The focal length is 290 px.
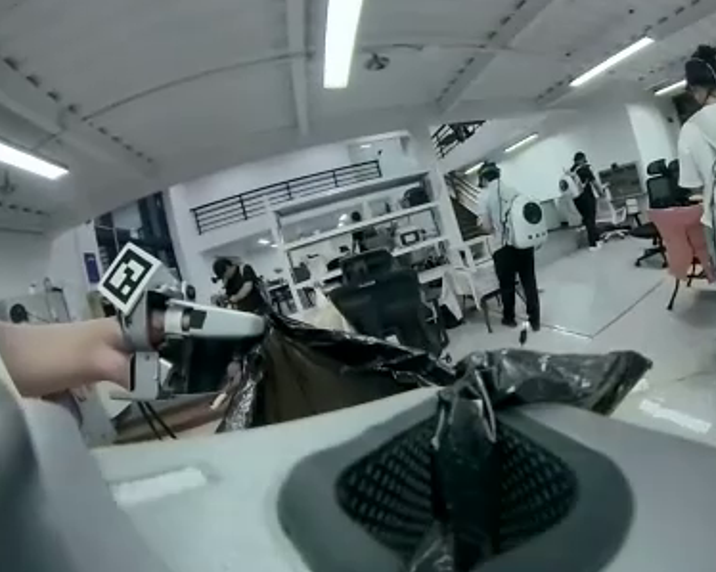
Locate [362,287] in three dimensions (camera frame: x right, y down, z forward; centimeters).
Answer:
(2.5, 1.1, 164.9)

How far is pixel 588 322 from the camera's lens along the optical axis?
76.53 inches

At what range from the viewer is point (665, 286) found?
5.623 ft

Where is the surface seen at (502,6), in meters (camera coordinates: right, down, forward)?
(1.083, -2.506, 1.661)

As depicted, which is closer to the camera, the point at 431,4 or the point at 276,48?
the point at 431,4

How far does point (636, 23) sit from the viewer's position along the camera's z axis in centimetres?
150.3

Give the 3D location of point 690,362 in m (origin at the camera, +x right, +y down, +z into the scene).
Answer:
(1.784, 0.531, 0.927)

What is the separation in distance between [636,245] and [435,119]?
372.6 cm

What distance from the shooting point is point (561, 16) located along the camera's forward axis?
1.677 m

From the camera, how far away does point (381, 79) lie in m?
2.847

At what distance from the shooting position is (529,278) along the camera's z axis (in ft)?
7.363

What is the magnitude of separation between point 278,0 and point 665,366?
3.459 meters

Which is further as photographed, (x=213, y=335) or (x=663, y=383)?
(x=663, y=383)

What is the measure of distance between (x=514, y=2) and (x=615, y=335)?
3.034 metres

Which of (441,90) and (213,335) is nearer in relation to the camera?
(213,335)

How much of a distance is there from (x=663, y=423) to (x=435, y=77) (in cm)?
391.8

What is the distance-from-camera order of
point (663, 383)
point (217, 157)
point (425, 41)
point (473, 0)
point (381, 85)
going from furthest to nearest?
1. point (217, 157)
2. point (381, 85)
3. point (425, 41)
4. point (473, 0)
5. point (663, 383)

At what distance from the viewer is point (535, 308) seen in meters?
2.293

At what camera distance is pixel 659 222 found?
49.26 inches

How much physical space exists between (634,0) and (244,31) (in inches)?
148.83

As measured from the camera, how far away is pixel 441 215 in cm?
360.7

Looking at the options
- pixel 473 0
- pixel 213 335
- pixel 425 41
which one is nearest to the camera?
pixel 213 335

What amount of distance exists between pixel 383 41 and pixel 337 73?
2.154 feet
